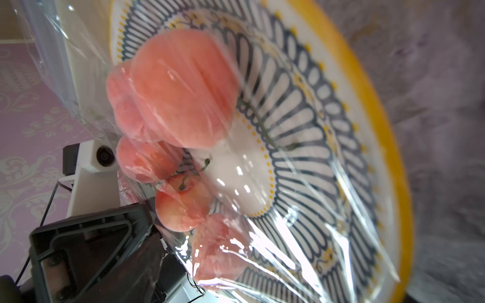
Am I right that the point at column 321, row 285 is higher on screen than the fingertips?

No.

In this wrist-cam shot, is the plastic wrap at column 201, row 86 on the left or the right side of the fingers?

Left.

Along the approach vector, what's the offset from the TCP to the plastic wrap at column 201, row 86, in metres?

0.011 m ahead.

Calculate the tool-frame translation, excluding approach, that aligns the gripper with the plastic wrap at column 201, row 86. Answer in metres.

Go 0.018 m to the left and 0.078 m up.

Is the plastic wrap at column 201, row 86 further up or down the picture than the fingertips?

In the picture, the plastic wrap at column 201, row 86 appears further up.

